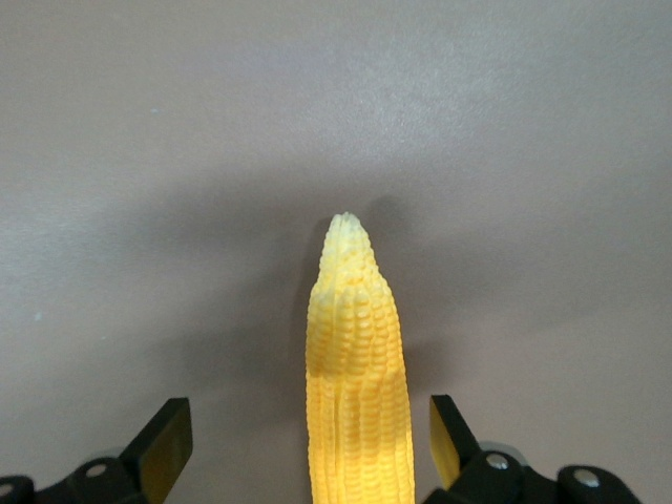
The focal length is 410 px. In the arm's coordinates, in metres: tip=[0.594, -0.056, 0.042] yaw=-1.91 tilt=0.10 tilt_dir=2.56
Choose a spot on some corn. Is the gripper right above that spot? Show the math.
Corn: at (358, 410)
Going straight down, the gripper lands at: (312, 399)
Gap right in the picture ≈ 0.019 m
Gap up in the picture ≈ -0.001 m
Picture right, in the arm's axes = (cos(yaw), sin(yaw)) = (cos(-1.91), sin(-1.91)) = (-0.333, -0.943)
Picture up, in the arm's axes = (-sin(yaw), cos(yaw)) = (0.943, -0.333)
Move = gap right · picture right + gap up · picture up = 0.019 · (-0.333, -0.943) + (-0.001) · (0.943, -0.333) = (-0.007, -0.018) m
Goal = tip + move = (0.594, -0.056) + (-0.007, -0.018) = (0.587, -0.074) m
Length of the move = √((-0.007)² + (-0.018)²) = 0.019 m
Lined up (within 0.02 m)? 0.019 < 0.02, so yes
